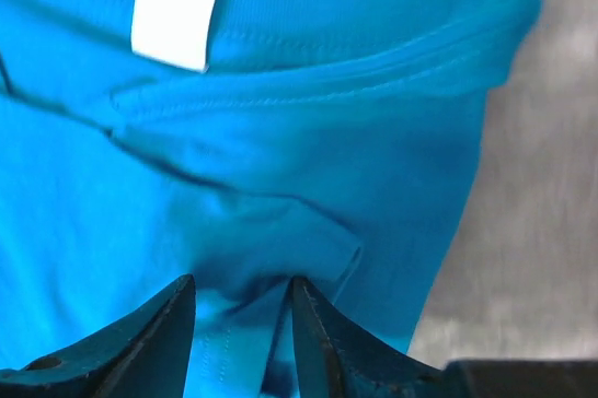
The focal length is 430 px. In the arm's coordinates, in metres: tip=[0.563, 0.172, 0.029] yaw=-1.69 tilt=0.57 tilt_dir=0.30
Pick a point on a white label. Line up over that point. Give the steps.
White label: pixel (174, 3)
Where the gripper would land: (248, 275)
Error right in the picture ≈ -0.021 m
Error up in the picture ≈ 0.088 m
Picture right, in the arm's axes = (cos(yaw), sin(yaw)) = (cos(-1.69), sin(-1.69)) = (-0.119, -0.993)
Picture up, in the arm's axes = (-sin(yaw), cos(yaw)) = (0.993, -0.119)
Move = error right * picture right + error up * picture up = -0.021 * (-0.119, -0.993) + 0.088 * (0.993, -0.119) = (0.090, 0.010) m
New position = tip + move = (0.563, 0.172) + (0.090, 0.010) = (0.653, 0.182) m
Distance to move = sqrt(0.090^2 + 0.010^2) = 0.091 m
Lined up already (within 0.02 m)? 0.091 >= 0.02, so no
